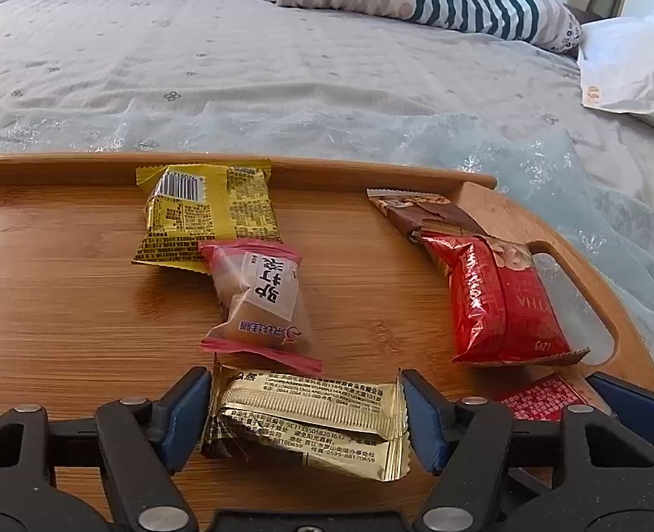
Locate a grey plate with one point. This image doesn't seem to have a grey plate in it.
Camera distance of the surface at x=636, y=369? Use a full sentence. The depth at the surface at x=636, y=369 is 18.6 cm.
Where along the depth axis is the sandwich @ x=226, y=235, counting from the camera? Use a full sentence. I can't tell, because I don't see any sandwich.
Find a gold packet and give the pixel. x=312, y=424
